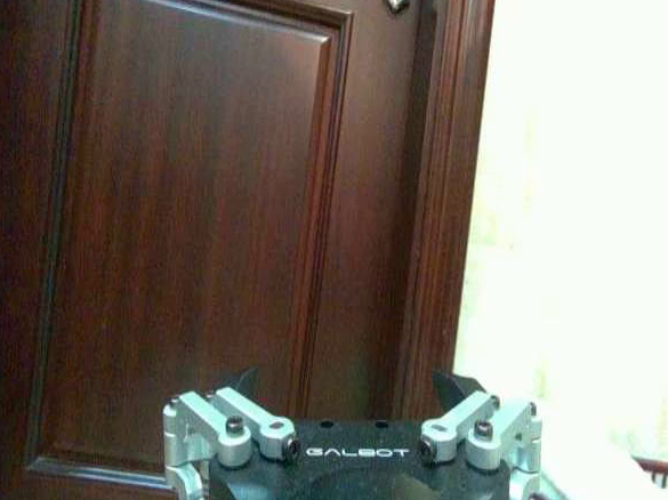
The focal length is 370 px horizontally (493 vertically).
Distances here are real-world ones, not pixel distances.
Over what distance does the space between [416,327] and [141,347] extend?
436 millimetres

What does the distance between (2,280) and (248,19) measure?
49.4 centimetres

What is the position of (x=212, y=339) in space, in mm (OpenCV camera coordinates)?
(-198, 111, 604)

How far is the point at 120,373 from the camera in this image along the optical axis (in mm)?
587

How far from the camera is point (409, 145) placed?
0.610 m

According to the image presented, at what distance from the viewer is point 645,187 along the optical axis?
0.585 m

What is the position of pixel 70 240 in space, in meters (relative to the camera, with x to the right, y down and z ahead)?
(-0.416, -0.011, 0.575)

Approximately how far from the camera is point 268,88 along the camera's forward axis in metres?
0.614

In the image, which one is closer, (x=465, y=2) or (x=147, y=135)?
(x=465, y=2)

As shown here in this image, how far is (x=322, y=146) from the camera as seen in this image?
0.625 meters

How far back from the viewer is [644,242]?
0.585m

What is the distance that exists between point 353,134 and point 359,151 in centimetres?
2.4

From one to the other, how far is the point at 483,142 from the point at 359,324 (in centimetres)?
29.2

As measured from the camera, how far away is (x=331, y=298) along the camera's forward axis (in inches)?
24.70

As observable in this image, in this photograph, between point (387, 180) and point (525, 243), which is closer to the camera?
point (525, 243)

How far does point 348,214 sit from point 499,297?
0.255 meters

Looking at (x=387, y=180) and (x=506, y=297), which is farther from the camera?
(x=387, y=180)

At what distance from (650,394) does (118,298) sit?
33.45 inches

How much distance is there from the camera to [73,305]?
1.891ft

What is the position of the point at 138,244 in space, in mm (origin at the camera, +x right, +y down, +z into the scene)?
(-313, -6, 589)

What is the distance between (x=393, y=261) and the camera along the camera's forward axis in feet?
2.010
